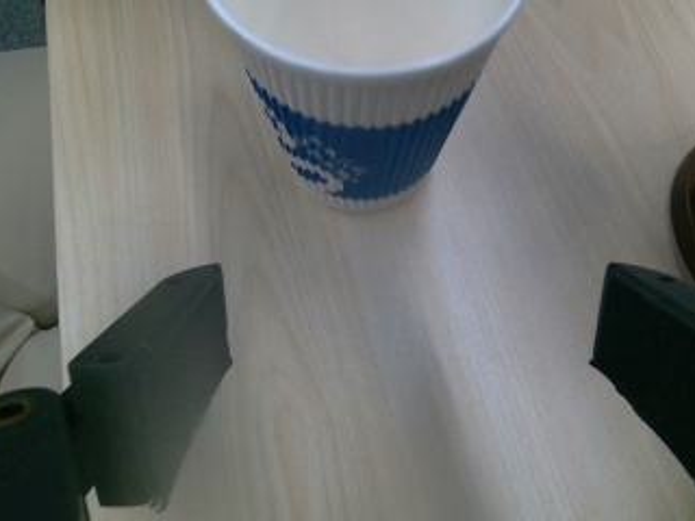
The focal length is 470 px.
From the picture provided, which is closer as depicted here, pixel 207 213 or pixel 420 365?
pixel 420 365

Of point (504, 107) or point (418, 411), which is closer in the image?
point (418, 411)

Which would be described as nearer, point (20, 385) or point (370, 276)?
point (370, 276)

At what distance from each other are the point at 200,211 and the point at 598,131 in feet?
0.550

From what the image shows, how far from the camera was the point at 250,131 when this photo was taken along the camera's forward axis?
0.198 m

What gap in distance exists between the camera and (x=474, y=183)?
188 millimetres

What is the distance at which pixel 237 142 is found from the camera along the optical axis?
0.196 metres

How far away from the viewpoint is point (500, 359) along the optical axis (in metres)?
0.164

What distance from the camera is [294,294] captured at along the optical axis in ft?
0.571

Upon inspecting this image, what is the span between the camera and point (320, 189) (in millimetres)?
168

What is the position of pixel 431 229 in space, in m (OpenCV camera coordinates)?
(0.033, -0.012, 0.181)

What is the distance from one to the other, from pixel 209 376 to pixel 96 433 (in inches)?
0.90

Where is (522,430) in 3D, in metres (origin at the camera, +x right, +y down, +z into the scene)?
(0.059, 0.058, 0.156)

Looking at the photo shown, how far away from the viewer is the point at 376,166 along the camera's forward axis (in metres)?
0.139

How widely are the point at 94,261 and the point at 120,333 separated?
0.125 metres

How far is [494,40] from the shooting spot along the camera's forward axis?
98 millimetres

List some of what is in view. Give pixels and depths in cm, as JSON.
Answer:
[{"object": "cup", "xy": [365, 98], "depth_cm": 10.3}]

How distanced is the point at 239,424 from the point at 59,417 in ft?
0.345
